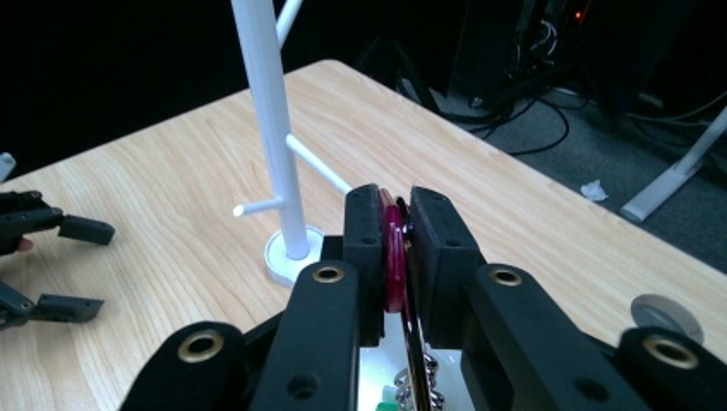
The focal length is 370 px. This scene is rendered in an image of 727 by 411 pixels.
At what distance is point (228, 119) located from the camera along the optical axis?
49.3 centimetres

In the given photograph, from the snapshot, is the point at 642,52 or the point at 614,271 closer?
the point at 614,271

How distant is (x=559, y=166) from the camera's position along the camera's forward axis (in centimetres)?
138.9

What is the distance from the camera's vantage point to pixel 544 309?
61mm

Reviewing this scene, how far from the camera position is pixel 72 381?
0.267 meters

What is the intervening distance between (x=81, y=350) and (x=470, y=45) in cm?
152.9

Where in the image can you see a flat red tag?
(391, 257)

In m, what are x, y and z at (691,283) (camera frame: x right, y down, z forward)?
(0.283, 0.068, 0.319)

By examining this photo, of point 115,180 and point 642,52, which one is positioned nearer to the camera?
point 115,180

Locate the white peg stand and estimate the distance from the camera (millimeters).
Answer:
(273,129), 225 millimeters

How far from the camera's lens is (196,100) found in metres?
0.927

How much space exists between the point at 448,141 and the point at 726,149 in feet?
5.514

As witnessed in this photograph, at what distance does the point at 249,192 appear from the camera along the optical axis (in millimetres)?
398

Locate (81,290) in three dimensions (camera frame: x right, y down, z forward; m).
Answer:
(-0.242, 0.073, 0.319)

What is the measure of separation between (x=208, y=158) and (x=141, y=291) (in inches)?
7.02

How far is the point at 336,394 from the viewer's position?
4.6 cm

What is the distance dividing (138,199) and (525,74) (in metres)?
1.613

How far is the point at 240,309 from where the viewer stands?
0.306 metres

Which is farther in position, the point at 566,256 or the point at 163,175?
the point at 163,175
